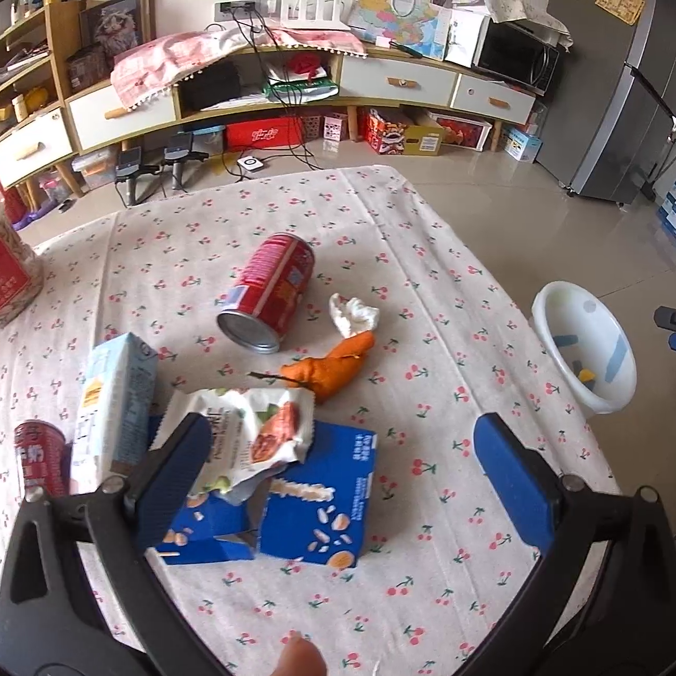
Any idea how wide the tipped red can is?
around 1.9 inches

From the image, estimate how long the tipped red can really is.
around 3.8 inches

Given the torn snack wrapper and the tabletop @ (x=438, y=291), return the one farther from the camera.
the tabletop

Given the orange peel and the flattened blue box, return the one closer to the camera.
the flattened blue box

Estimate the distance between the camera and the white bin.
around 15.0 inches

